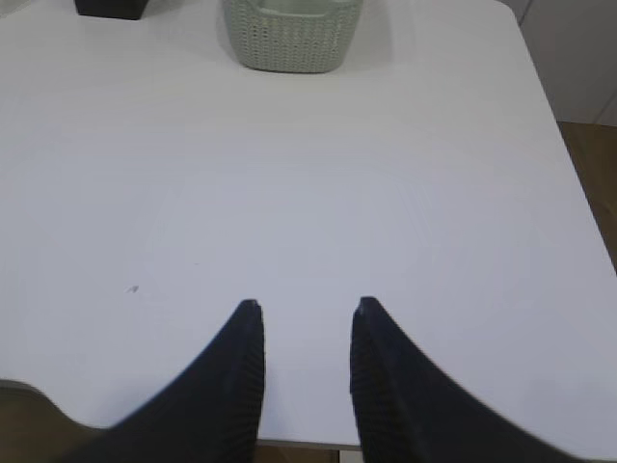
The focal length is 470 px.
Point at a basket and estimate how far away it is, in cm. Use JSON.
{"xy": [283, 36], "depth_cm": 47.8}
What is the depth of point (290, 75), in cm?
52.4
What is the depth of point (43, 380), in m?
0.312
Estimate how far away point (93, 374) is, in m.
0.317
